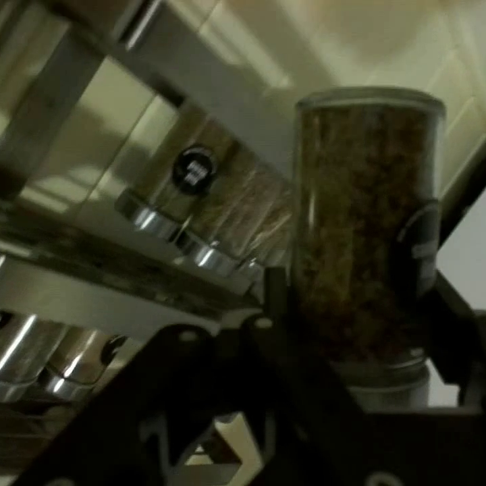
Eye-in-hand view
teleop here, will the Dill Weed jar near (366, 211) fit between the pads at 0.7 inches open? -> Nope.
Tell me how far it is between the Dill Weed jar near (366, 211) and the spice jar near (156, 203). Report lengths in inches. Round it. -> 8
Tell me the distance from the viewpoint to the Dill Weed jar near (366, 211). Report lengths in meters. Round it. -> 0.13
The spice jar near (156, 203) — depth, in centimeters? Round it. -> 31
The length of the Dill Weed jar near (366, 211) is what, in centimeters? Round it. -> 8
